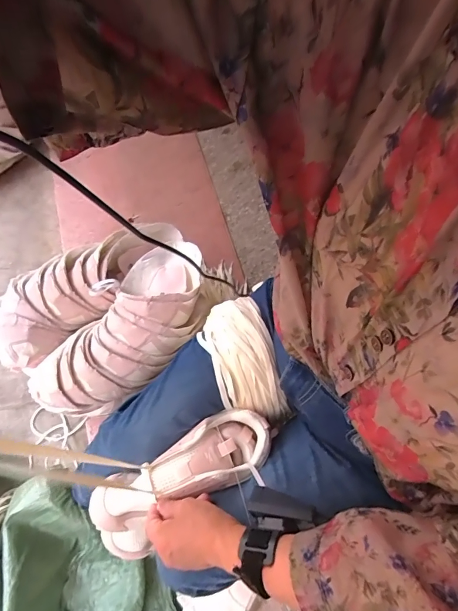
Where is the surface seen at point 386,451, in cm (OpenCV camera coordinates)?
(12.0, 11.1, 27.1)

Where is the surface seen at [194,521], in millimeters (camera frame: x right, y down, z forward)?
(-35, 221, 365)

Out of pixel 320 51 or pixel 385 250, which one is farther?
pixel 385 250

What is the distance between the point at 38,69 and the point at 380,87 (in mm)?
176

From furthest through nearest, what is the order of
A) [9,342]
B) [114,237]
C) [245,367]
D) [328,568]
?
[114,237] → [9,342] → [245,367] → [328,568]

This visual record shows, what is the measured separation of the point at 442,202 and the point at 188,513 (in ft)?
1.20

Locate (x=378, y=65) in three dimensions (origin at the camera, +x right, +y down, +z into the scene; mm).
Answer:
(81, -129, 191)

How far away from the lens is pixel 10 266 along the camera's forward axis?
3.627 ft

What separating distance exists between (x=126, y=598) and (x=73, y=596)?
0.11 metres

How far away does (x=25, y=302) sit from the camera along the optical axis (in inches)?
28.61

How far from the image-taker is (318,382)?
38.4 centimetres

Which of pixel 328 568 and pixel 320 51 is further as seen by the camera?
pixel 328 568

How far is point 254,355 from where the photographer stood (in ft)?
1.59

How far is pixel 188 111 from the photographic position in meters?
0.22

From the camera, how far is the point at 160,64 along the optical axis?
0.18m

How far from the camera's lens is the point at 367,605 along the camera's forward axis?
0.24m

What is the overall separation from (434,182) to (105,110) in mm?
180

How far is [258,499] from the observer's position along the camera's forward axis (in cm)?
38.2

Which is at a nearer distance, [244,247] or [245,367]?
[245,367]

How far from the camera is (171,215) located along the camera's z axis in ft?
3.90

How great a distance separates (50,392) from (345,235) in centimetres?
65.6

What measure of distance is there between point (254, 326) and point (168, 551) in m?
0.28

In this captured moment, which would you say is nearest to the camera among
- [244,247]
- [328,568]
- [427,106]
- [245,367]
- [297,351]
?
[427,106]
